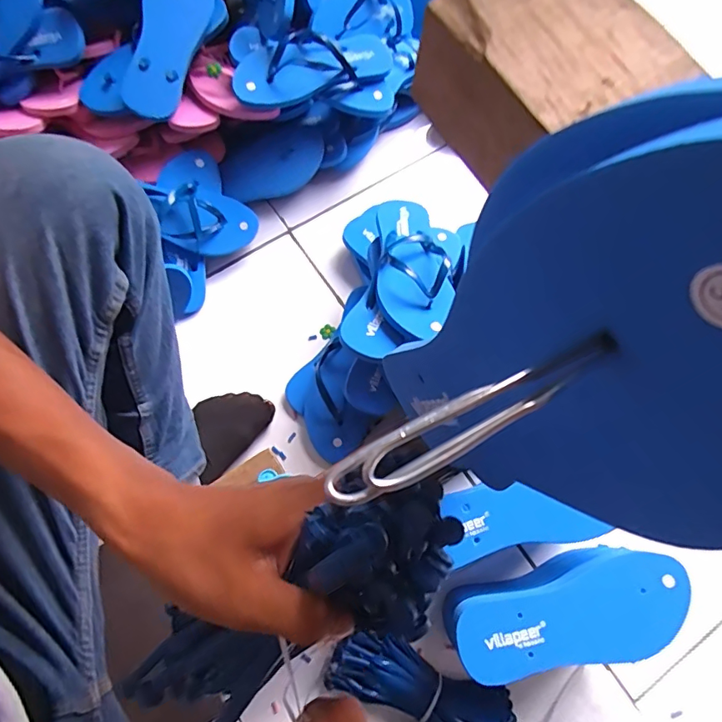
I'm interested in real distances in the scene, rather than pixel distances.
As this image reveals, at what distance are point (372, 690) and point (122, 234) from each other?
53.5 centimetres

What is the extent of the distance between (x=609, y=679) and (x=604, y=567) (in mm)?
196

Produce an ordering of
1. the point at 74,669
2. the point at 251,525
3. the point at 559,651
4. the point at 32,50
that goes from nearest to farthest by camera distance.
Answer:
1. the point at 251,525
2. the point at 74,669
3. the point at 559,651
4. the point at 32,50

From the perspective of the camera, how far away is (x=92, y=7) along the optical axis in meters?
0.65

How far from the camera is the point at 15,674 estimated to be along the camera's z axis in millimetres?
324

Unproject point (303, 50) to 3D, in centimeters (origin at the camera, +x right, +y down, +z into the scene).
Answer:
(-8.0, -43.8, 67.6)

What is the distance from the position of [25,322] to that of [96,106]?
19.07 inches

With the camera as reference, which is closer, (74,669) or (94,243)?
(94,243)

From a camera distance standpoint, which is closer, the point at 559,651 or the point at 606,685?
the point at 559,651

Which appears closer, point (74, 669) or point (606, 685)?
point (74, 669)

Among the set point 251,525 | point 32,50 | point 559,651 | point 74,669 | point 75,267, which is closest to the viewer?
point 251,525

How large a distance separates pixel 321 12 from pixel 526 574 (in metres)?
0.84

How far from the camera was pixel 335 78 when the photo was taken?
678 millimetres

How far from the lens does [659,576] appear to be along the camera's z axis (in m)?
0.49

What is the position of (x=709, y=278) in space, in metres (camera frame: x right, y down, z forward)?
(0.058, -0.014, 0.079)

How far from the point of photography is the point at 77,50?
63.8 cm

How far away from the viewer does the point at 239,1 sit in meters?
0.75

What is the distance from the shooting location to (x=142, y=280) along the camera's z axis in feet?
1.23

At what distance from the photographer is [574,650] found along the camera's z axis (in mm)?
463

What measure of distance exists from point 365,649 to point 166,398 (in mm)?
362

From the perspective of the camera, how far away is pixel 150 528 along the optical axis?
22.8 cm

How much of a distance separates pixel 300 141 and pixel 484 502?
0.58 m

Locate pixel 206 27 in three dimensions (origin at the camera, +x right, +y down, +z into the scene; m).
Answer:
(-0.214, -0.463, 0.665)
